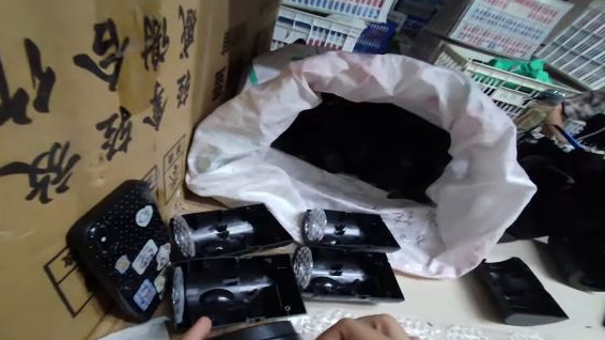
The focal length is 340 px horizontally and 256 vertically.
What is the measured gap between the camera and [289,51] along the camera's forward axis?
1.540 ft

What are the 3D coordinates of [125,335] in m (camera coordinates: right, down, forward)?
(-0.134, 0.167, 0.239)

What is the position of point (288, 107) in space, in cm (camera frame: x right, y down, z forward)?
(-1.5, -8.5, 36.6)

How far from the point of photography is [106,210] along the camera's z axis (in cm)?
20.1

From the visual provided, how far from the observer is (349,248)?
0.376m

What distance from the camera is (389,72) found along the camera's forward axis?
346mm

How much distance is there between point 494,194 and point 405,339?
279 millimetres

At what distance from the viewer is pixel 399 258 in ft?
1.412

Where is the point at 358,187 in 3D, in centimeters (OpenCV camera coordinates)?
(9.4, 4.0, 56.9)

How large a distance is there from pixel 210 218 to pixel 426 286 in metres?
0.283

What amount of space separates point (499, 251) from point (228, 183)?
0.456 metres

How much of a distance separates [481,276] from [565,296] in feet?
0.524

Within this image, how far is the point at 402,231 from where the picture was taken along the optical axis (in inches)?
18.50

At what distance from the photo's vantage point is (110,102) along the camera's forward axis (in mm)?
183

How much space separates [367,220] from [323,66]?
0.259 meters

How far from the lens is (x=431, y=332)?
33.7 cm

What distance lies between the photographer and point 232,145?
38.1 cm
